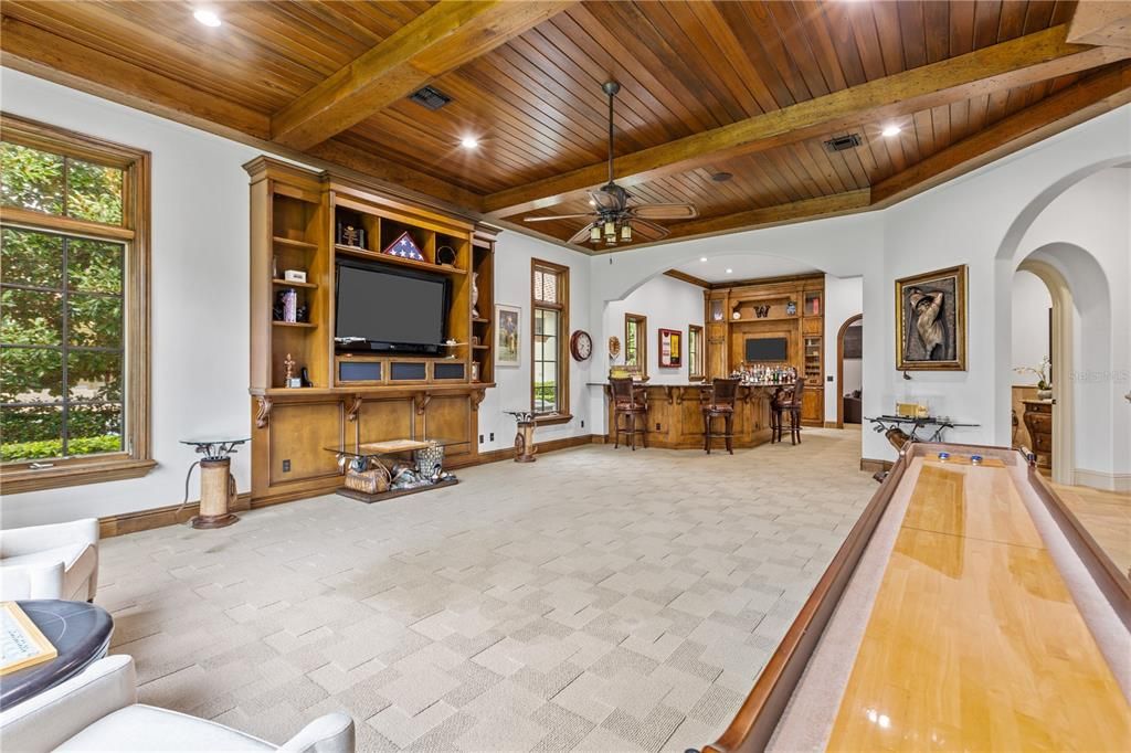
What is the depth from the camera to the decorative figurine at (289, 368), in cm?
481.2
